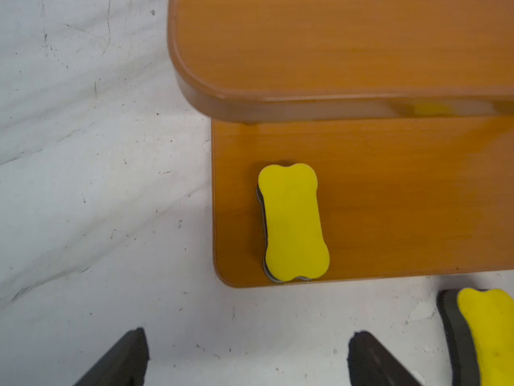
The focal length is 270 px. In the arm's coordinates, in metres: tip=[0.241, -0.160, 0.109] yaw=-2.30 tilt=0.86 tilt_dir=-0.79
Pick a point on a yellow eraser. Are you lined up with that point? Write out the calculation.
Yellow eraser: at (297, 251)
Where the gripper would land, going straight down: (242, 330)
Error right in the image ≈ 0.032 m
Error up in the image ≈ 0.042 m
Image right, in the arm's axes = (cos(yaw), sin(yaw)) = (cos(-2.30), sin(-2.30)) = (-0.666, -0.746)
Image up, in the arm's axes = (-sin(yaw), cos(yaw)) = (0.746, -0.666)
Move = error right · image right + error up · image up = 0.032 · (-0.666, -0.746) + 0.042 · (0.746, -0.666) = (0.010, -0.052) m
New position = tip + move = (0.241, -0.160) + (0.010, -0.052) = (0.251, -0.212) m
Distance to move = √(0.010² + (-0.052)²) = 0.053 m
Lined up (within 0.02 m)? 0.053 ≥ 0.02, so no
